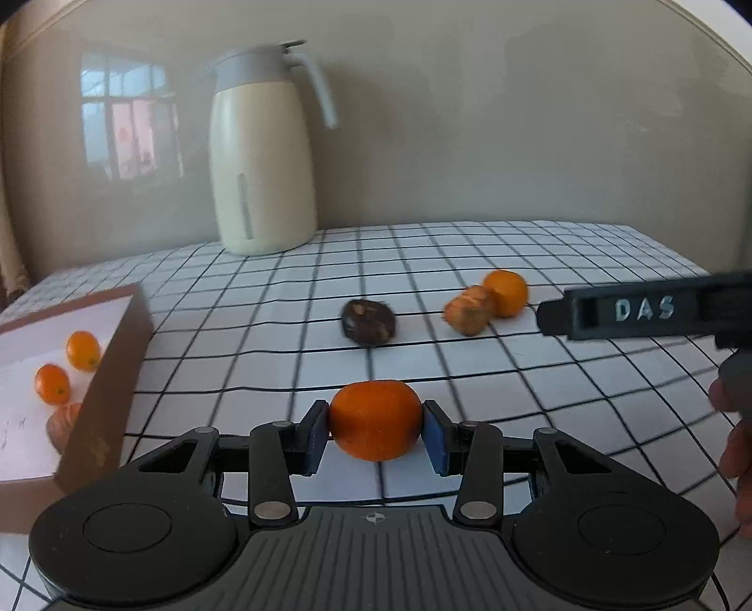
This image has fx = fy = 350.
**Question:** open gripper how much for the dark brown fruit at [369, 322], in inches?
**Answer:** 1.4 in

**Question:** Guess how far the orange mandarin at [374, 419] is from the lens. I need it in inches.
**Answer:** 5.0 in

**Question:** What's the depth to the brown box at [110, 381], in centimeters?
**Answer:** 16.4 cm

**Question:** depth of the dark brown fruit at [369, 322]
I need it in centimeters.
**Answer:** 23.0 cm

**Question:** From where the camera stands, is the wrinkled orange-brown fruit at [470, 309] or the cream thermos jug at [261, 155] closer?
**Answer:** the wrinkled orange-brown fruit

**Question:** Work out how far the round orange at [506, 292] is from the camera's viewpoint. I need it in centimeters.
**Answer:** 25.1 cm

